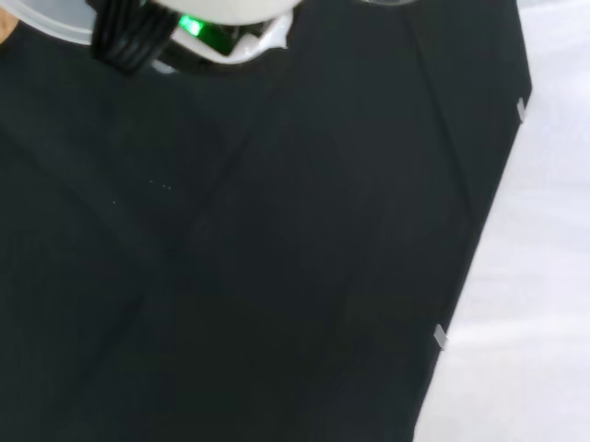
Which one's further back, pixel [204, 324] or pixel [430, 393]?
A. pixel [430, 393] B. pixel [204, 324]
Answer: A
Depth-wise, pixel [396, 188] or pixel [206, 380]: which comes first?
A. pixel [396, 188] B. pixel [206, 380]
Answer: B
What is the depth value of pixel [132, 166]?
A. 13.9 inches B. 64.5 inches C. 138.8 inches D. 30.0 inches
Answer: A
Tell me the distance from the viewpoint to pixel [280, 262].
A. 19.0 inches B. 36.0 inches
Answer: A
